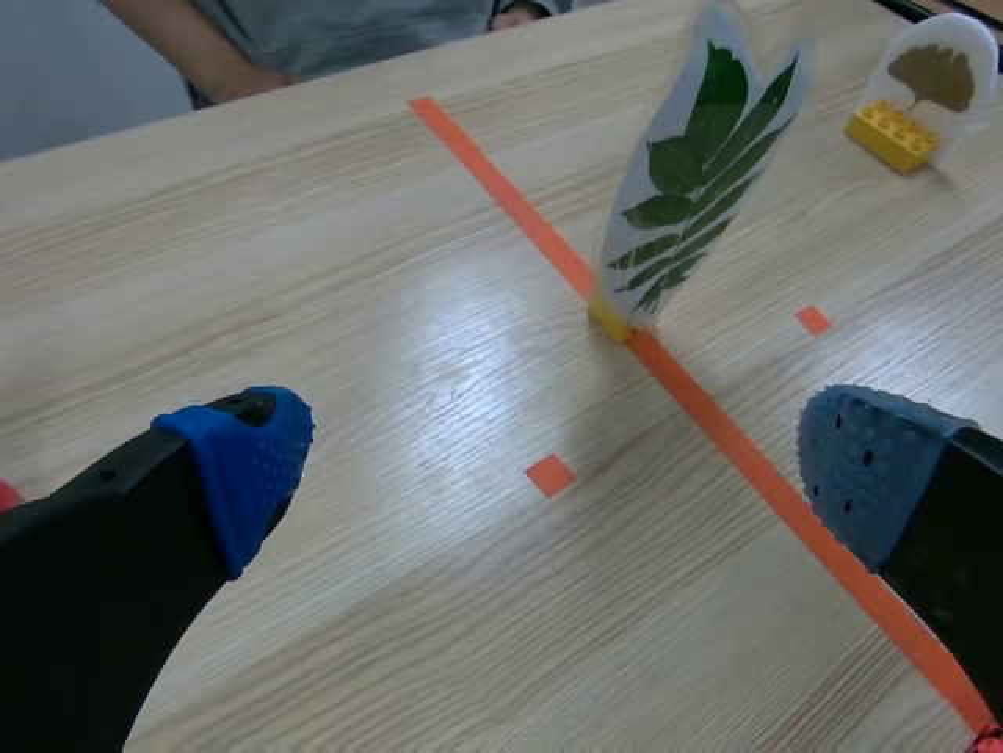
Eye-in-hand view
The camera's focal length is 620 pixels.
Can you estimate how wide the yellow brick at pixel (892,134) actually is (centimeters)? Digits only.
4.0
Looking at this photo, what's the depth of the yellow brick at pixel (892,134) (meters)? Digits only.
0.480
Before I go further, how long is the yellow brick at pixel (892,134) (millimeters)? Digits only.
67
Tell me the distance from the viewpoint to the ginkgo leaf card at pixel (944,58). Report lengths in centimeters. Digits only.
44.7
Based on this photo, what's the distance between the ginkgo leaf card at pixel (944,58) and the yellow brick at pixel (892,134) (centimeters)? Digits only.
5.5
